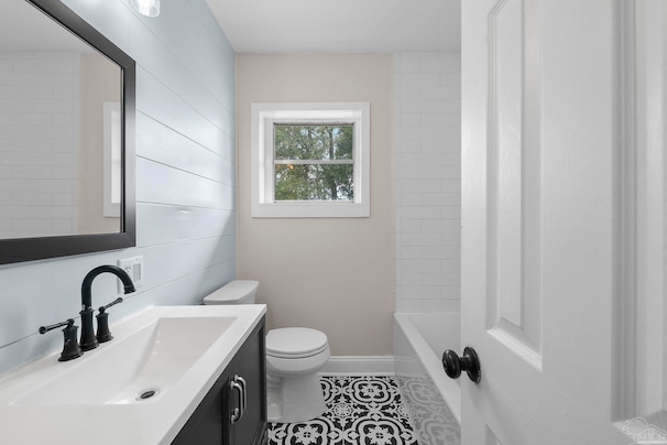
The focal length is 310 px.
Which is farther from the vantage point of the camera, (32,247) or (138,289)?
(138,289)

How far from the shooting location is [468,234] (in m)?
0.75

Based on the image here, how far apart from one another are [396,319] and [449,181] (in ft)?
3.70

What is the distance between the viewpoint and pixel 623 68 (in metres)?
0.35

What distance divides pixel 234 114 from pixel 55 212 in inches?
66.8

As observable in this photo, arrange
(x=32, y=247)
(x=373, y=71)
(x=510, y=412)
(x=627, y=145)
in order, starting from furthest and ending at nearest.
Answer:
(x=373, y=71)
(x=32, y=247)
(x=510, y=412)
(x=627, y=145)

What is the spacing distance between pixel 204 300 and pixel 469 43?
168cm

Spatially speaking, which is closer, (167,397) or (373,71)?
(167,397)

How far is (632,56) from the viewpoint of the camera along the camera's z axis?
345 millimetres

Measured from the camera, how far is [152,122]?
1.27m

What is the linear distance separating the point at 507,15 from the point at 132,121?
120cm

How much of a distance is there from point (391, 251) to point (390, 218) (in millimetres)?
255

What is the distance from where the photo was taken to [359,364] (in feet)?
7.78

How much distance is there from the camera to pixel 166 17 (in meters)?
1.40

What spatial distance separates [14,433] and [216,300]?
1.20 m

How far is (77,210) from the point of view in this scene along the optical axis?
3.02 ft

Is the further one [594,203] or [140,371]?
[140,371]

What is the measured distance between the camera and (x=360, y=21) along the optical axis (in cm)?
202

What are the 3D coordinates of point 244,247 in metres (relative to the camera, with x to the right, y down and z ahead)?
(-0.67, 0.19, 2.36)

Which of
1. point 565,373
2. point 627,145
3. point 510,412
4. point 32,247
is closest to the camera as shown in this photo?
point 627,145

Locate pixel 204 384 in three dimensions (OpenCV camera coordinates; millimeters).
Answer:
(-296, 370, 713)

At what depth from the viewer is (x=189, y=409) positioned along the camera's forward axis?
2.09 ft

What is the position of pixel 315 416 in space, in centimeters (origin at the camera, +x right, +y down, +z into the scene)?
(-11, 115, 185)
